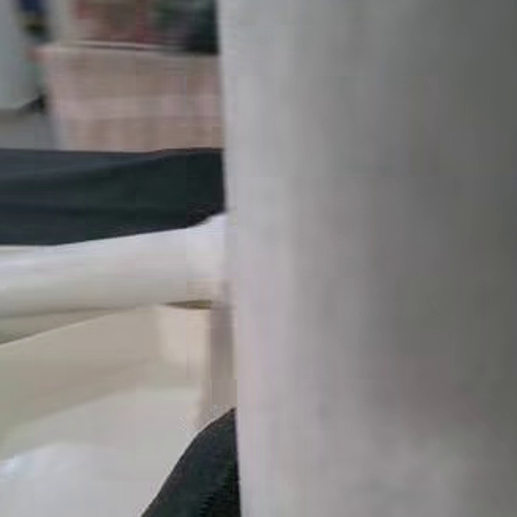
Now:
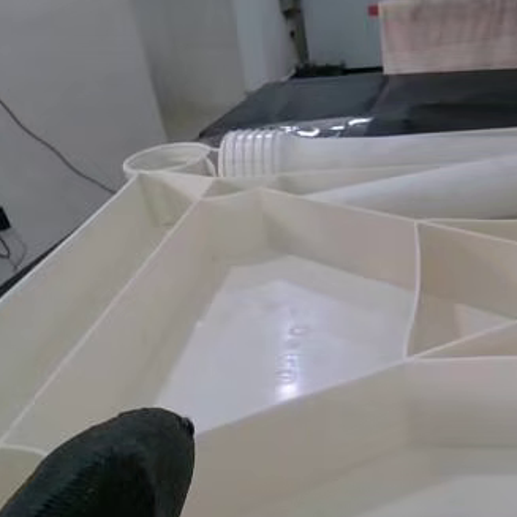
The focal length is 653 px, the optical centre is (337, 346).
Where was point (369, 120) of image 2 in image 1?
out of view
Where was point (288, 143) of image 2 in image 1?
out of view
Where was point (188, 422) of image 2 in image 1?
out of view
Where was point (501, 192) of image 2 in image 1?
out of view
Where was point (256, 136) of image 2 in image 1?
out of view
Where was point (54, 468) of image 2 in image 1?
on the gripper
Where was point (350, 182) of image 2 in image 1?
out of view
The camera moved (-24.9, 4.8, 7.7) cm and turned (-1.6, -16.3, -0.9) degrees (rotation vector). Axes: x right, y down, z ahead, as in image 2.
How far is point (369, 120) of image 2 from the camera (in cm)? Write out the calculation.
Match in image 1: out of view, so can't triangulate
Estimated depth ≈ 49.7 cm
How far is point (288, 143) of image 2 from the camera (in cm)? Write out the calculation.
Match in image 1: out of view, so can't triangulate
Estimated depth ≈ 33.1 cm
